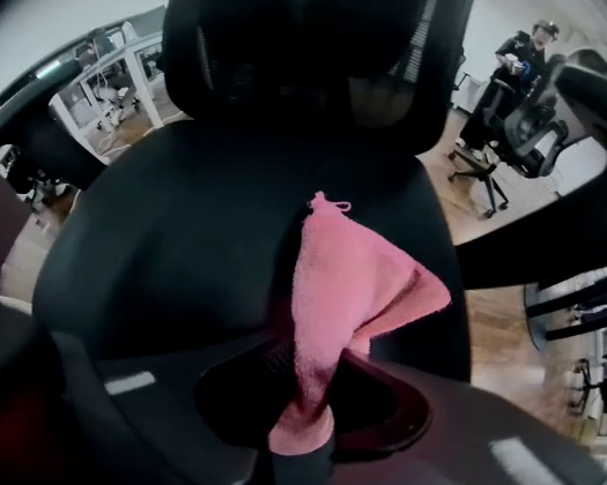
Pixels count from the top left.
How far back from the lens is point (333, 331)? Answer: The depth is 8.9 centimeters.
For point (302, 374) and point (411, 243), which is farther from the camera? Answer: I'd go with point (411, 243).
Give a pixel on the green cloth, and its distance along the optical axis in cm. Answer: This photo doesn't show any green cloth.
